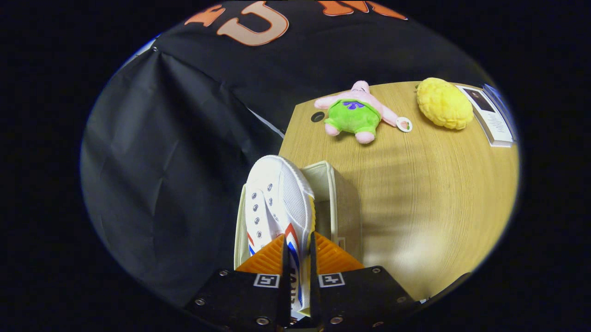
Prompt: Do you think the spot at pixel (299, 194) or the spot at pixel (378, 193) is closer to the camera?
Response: spot at pixel (299, 194)

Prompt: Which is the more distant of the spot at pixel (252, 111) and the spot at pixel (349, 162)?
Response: spot at pixel (252, 111)

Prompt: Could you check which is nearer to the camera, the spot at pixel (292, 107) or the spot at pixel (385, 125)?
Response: spot at pixel (385, 125)

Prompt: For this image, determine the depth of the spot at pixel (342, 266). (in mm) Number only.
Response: 79

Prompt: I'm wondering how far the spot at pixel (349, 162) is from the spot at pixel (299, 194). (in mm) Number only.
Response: 258

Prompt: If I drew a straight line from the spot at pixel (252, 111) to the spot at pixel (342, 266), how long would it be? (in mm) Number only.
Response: 949

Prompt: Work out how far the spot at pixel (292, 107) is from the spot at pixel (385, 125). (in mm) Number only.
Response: 597

